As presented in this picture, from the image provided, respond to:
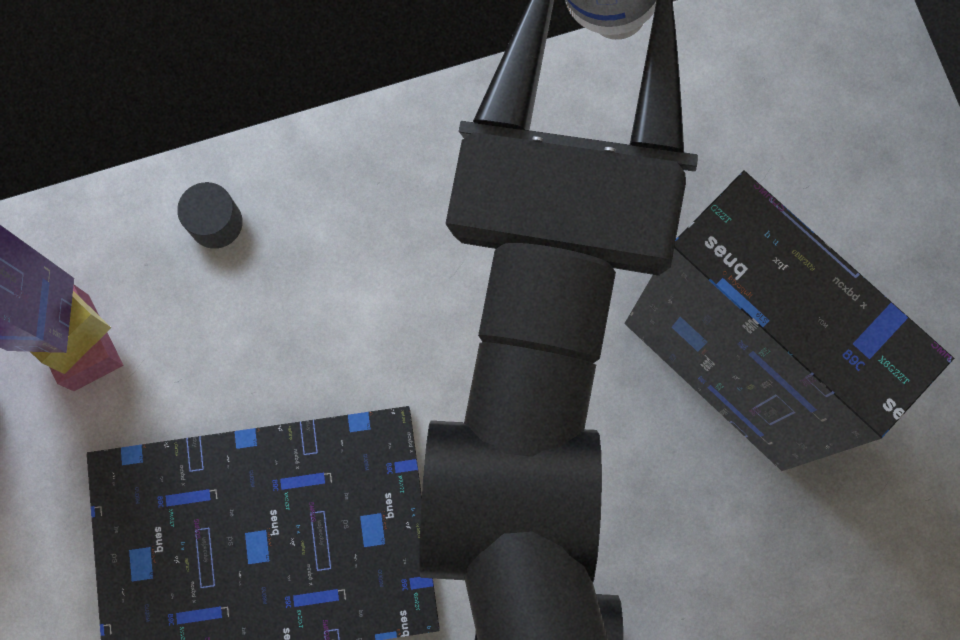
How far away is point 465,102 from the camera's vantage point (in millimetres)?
882

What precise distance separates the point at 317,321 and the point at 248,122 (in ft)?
2.345

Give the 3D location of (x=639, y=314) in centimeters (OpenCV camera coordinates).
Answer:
(10.7, -0.4, 79.7)

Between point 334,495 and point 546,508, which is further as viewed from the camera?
point 334,495

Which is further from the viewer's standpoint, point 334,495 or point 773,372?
point 334,495

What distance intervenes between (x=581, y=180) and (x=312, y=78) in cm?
95.0

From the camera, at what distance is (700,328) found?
71.5 cm

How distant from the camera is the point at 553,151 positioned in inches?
21.49

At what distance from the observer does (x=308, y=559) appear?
0.800 meters

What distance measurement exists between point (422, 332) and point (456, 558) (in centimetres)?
34.2

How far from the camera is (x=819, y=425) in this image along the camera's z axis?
683 millimetres

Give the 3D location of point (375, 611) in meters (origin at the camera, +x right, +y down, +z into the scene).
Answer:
(-0.070, 0.195, 0.793)

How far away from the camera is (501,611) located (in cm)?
50.1

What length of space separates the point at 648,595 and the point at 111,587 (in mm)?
362

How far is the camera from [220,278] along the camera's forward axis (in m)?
0.854

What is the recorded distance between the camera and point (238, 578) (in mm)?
797

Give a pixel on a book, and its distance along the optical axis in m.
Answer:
[263, 534], 0.803 m

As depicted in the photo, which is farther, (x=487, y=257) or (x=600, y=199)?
(x=487, y=257)
